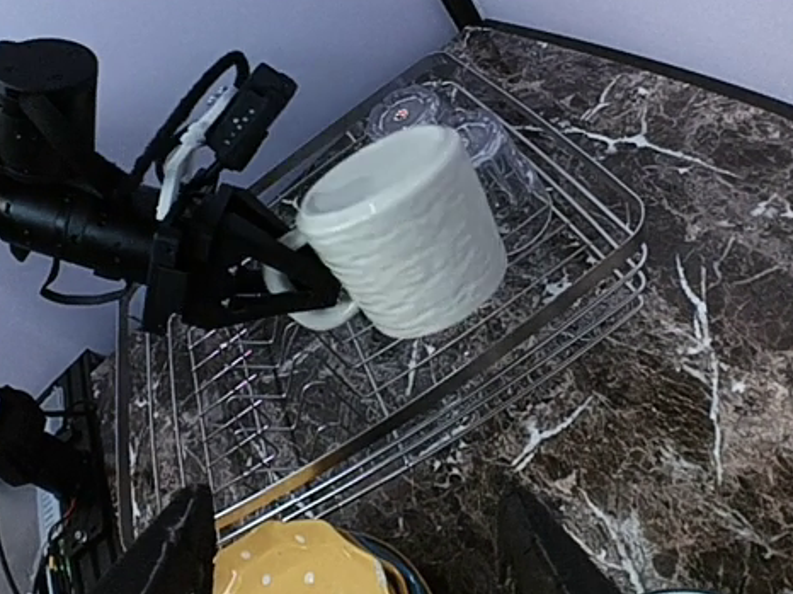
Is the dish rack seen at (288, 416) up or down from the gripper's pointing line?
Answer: Down.
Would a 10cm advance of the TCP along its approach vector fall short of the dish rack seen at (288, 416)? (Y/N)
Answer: Y.
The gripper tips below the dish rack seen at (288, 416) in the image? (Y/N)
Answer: Y.
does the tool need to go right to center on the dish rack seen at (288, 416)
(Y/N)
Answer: N.
